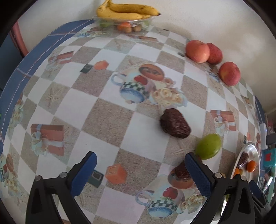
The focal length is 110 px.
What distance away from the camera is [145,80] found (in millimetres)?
183

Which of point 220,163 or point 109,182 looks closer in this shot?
point 109,182

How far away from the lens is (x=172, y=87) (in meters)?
0.187

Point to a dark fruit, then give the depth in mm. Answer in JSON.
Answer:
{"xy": [175, 123], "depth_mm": 137}

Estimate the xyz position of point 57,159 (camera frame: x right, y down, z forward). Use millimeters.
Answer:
(-129, 61, 121)

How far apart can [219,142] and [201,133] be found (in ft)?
0.133

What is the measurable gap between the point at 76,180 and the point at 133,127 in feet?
0.359

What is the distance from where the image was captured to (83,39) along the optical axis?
0.687ft

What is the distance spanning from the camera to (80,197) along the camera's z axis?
11.0cm

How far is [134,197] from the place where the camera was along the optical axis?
0.123 metres

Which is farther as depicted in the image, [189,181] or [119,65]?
[119,65]

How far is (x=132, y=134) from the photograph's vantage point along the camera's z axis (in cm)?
15.3

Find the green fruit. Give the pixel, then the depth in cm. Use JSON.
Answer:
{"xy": [209, 146], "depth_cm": 13.3}

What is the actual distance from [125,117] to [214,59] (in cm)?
32.2

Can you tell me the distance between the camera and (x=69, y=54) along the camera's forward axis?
0.184 meters

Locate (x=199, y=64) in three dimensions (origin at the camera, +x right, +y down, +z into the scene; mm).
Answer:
(174, -164, 237)

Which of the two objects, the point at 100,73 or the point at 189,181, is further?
the point at 100,73

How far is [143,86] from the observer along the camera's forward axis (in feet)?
0.588

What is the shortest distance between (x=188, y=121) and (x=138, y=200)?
0.153 m
